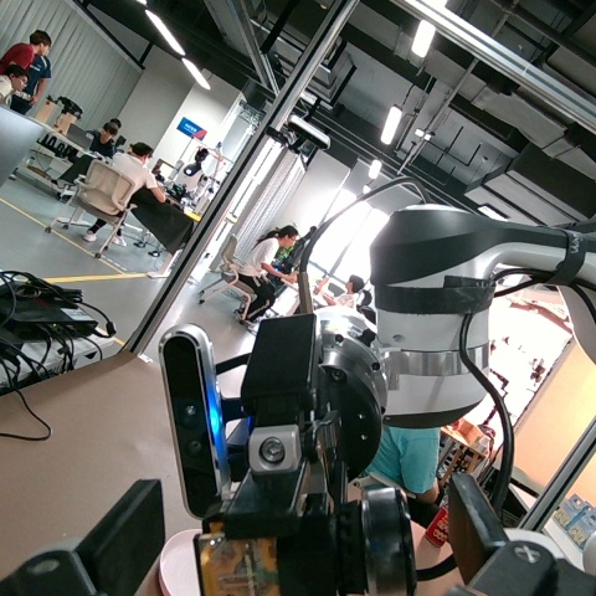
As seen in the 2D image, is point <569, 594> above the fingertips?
No.
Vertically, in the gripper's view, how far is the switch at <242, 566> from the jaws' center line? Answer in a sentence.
In the wrist camera image, the vertical offset of the switch at <242, 566> from the gripper's pointing line is 25 millimetres down.
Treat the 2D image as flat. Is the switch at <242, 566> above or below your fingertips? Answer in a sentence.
The switch at <242, 566> appears below the fingertips in the 2D image.
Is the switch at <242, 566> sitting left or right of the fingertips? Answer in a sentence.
Measured against the claw, the switch at <242, 566> lies left.
